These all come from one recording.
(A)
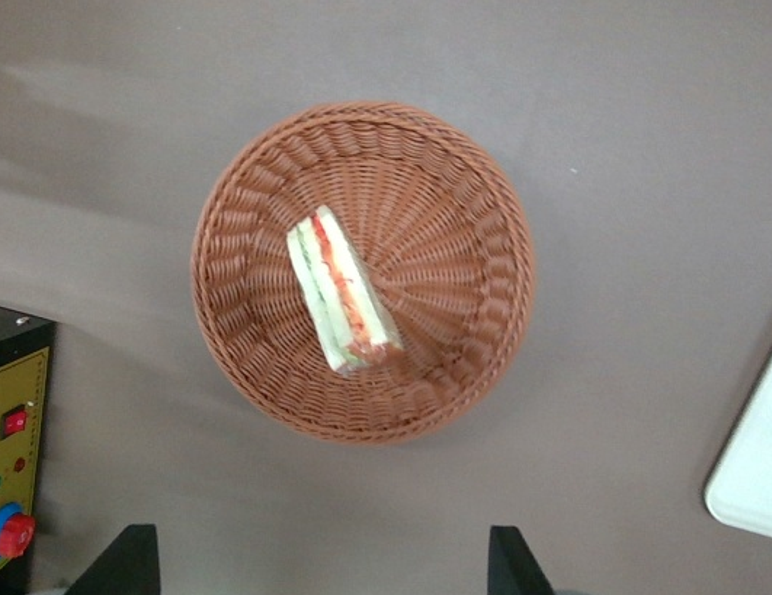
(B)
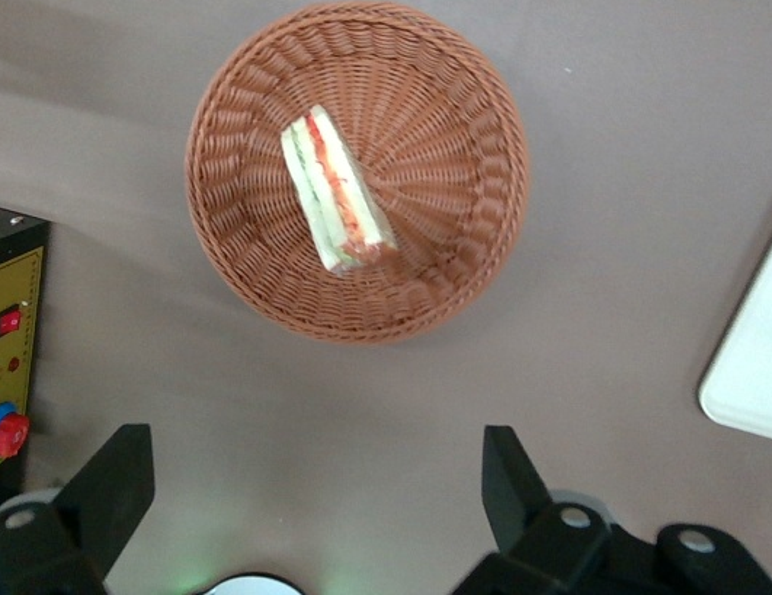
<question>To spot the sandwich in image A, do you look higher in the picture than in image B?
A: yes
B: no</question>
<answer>B</answer>
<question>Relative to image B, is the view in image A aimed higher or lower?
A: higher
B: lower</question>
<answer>A</answer>
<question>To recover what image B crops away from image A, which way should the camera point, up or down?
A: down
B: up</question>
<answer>B</answer>
